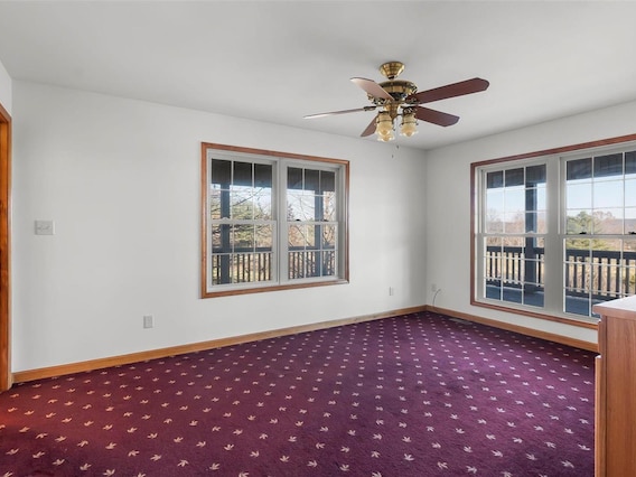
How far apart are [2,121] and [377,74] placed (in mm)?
3090

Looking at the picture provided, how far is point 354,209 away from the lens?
532 cm

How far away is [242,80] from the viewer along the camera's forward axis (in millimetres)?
3259

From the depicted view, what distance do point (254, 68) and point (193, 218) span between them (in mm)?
1771

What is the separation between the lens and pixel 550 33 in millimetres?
2523

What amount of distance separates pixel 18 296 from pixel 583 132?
5.95 metres

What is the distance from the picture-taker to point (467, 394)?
3000 mm

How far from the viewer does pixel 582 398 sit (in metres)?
2.93

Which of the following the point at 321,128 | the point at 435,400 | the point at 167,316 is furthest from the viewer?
the point at 321,128

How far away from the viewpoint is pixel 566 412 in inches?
106

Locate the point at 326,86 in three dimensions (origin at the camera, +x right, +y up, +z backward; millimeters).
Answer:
(74, 1392, -3420)

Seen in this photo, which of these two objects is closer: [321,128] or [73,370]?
[73,370]

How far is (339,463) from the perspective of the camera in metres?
2.10

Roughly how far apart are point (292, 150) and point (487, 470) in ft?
12.5

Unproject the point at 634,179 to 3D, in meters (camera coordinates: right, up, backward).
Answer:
(3.37, 0.63, -4.04)

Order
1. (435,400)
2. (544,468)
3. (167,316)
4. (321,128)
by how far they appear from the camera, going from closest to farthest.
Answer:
(544,468) → (435,400) → (167,316) → (321,128)

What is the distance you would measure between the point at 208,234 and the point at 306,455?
8.96 feet

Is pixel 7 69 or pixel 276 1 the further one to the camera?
pixel 7 69

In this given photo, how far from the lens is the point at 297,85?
11.1ft

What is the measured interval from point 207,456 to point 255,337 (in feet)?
7.53

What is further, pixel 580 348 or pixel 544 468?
pixel 580 348

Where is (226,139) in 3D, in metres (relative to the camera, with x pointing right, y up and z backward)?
(-1.05, 1.14, -4.27)

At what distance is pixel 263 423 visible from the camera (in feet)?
8.25
